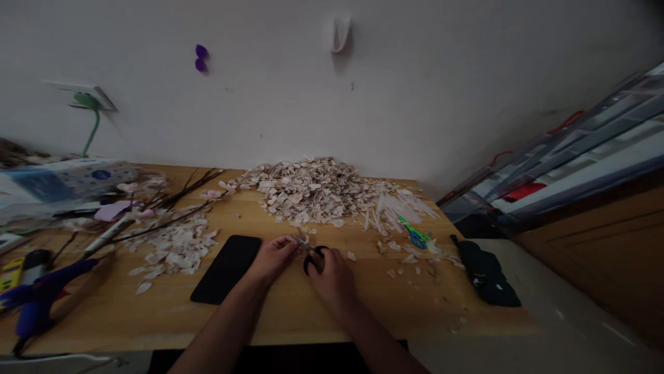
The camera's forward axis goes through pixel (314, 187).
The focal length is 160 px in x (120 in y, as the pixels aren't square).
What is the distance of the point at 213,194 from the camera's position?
475mm

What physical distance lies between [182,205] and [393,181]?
76.1 centimetres

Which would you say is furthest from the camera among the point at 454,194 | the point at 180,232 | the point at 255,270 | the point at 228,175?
the point at 454,194

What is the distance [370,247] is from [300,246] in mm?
200

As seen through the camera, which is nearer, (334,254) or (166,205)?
(334,254)

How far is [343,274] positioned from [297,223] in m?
0.20

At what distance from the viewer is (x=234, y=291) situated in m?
0.28

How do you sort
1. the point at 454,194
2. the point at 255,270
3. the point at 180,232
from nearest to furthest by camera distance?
the point at 255,270
the point at 180,232
the point at 454,194

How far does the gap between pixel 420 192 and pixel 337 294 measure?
1.874ft

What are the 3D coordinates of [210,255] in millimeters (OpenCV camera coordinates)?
(-239, 209, 379)

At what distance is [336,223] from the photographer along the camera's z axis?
484 millimetres

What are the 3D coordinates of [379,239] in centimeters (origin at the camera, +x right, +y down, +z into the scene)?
(18.0, 19.3, 45.8)

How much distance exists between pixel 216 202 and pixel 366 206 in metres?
0.48

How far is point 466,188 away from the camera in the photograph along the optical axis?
0.70 m

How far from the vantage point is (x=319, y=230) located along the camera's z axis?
18.29 inches

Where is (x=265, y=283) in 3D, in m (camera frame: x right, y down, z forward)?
(-0.092, 0.242, 0.310)

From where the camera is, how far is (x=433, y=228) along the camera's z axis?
51.6cm

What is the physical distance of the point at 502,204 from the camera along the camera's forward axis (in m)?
1.59

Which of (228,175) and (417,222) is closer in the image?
(417,222)

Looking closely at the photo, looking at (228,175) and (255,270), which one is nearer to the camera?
(255,270)

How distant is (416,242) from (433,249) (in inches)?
1.72

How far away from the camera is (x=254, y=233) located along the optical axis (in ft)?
1.41

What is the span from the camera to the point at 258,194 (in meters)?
0.55
